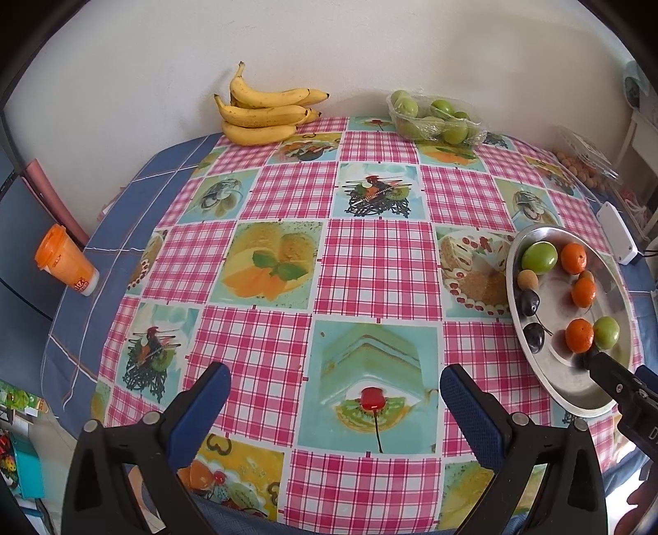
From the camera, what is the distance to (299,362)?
21.7 cm

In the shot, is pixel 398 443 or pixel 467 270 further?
pixel 467 270

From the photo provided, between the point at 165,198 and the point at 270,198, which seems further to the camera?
the point at 165,198

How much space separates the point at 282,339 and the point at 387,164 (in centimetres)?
29.2

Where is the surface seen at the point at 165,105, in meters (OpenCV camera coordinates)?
(-0.445, -0.486, 0.419)

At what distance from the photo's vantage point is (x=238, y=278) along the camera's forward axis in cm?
27.0

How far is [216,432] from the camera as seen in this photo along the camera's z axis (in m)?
0.187

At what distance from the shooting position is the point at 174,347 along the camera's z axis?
23.3cm

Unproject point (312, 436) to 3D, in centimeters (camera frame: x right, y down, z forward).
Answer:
(-1.7, 12.0, 18.3)

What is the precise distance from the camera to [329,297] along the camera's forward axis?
24.6 centimetres

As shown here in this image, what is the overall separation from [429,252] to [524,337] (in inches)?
5.36

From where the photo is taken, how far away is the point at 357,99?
16.63 inches

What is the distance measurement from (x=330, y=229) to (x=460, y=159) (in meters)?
0.264

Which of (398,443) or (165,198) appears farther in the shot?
(165,198)

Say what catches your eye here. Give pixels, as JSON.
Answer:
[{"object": "orange cup", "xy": [66, 261]}]

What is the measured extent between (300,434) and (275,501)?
0.068 meters

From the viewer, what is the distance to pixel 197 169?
16.38 inches

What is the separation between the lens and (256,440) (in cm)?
18.3
